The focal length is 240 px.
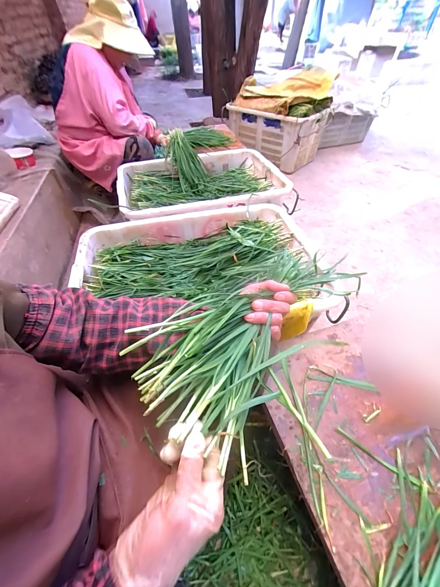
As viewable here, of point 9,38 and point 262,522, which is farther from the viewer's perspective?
point 9,38

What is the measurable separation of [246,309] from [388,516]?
0.419 m

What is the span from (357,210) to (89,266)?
1.480m

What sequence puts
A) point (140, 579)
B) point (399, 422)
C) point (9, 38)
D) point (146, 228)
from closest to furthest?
point (140, 579), point (399, 422), point (146, 228), point (9, 38)

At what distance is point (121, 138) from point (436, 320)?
1.550m

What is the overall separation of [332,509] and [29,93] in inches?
105.35

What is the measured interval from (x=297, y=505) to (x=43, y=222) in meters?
1.324

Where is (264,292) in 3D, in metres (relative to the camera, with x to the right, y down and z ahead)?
(0.070, -0.002, 0.375)

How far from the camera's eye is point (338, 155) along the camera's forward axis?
6.569ft

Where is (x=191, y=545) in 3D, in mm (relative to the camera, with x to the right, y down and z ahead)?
(-25, 218, 209)

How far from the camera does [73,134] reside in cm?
108.8

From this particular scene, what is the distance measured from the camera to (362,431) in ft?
1.567

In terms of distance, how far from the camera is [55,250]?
1.083 m

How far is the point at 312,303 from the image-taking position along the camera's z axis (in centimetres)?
55.8

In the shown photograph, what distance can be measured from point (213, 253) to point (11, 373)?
2.015 ft

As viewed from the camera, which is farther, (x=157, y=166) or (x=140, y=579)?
(x=157, y=166)

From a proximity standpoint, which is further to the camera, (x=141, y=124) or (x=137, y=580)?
(x=141, y=124)

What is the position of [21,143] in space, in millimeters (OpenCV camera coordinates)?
(-922, -694, 1121)

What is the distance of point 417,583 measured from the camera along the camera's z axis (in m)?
0.327

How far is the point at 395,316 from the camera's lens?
39.07 inches

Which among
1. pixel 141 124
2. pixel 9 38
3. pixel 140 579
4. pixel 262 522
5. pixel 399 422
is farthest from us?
pixel 9 38

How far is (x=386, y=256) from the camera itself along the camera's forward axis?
48.58 inches

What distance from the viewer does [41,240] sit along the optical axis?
996mm
